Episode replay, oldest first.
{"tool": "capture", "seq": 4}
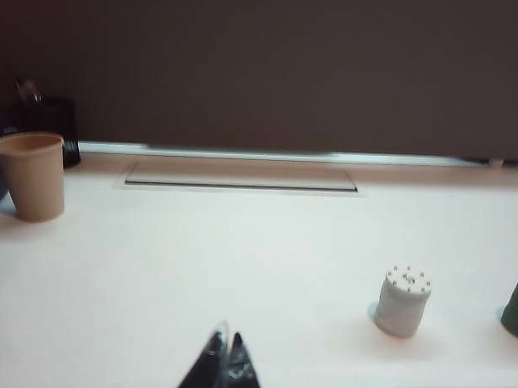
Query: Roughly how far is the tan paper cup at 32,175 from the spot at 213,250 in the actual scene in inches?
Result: 9.0 in
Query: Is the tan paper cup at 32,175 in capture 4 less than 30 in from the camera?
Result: yep
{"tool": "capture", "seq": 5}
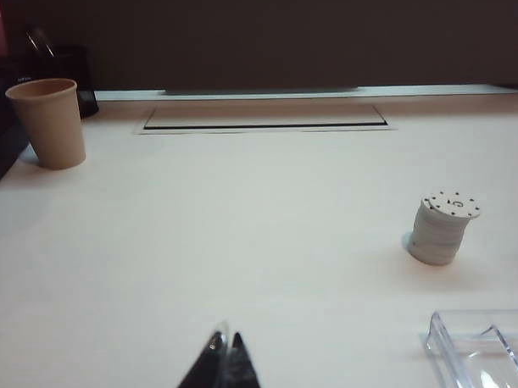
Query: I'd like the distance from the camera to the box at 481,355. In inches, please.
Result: 9.8 in
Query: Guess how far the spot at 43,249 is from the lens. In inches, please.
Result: 13.8 in
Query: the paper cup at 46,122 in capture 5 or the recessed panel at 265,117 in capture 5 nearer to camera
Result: the paper cup
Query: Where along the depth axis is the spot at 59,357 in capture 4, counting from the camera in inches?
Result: 11.9 in
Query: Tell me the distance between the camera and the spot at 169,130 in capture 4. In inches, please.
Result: 27.4 in
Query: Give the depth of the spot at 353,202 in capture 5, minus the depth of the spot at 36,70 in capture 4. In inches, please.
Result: -9.2 in
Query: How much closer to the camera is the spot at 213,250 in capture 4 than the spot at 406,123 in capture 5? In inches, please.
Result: 5.6 in
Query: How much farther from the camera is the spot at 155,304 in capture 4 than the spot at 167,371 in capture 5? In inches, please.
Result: 4.6 in
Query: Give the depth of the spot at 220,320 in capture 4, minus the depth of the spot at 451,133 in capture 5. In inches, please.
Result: -8.2 in
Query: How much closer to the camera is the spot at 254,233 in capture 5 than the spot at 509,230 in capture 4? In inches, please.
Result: 6.7 in
